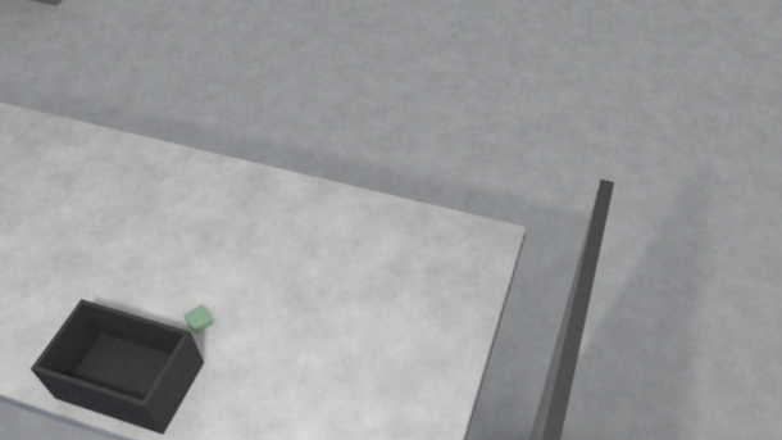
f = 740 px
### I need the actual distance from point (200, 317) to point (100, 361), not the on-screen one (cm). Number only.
14.7

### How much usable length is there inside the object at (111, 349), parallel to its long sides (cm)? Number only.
15.6

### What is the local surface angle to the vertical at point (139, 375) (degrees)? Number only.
90

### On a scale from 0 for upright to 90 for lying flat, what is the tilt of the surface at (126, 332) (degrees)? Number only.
0

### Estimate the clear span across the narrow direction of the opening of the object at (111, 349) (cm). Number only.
10.0

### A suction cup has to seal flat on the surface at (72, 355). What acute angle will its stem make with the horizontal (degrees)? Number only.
0

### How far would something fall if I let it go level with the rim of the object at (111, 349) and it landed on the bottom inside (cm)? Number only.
7.7

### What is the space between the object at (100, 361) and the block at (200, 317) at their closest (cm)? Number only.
3.7

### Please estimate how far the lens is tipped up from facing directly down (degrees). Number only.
40

